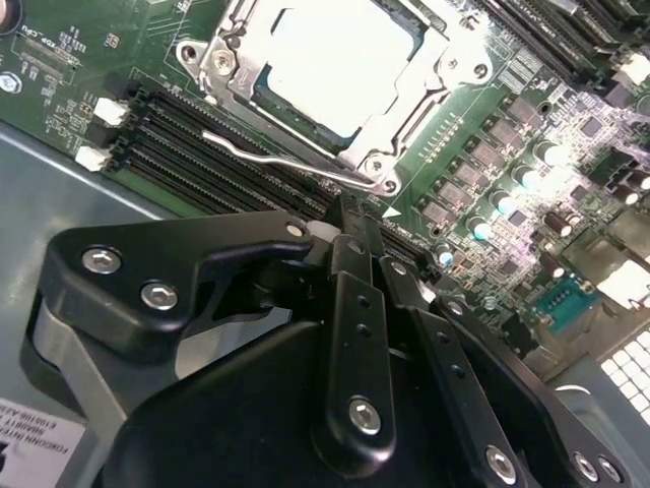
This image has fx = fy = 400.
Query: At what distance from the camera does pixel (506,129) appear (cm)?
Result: Roughly 15.7 centimetres.
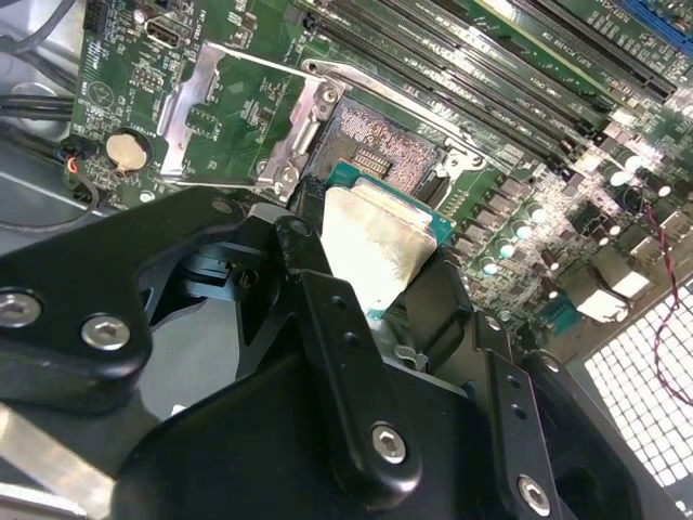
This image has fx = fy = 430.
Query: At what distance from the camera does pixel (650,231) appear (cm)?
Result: Roughly 22.7 centimetres.
